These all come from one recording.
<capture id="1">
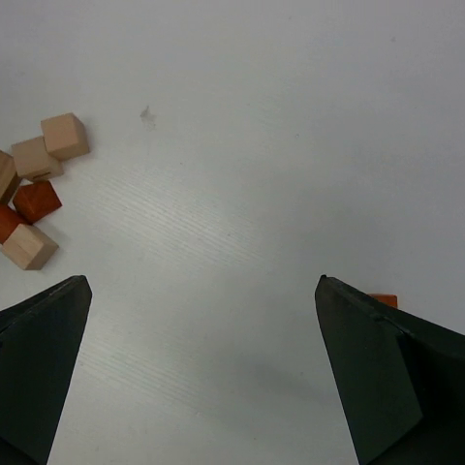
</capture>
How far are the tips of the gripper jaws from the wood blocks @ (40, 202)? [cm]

24.7 cm

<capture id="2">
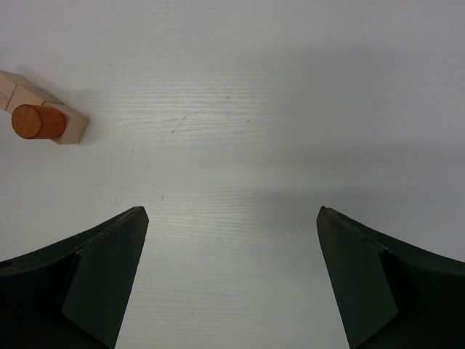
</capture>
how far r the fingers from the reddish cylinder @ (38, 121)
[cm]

19.0 cm

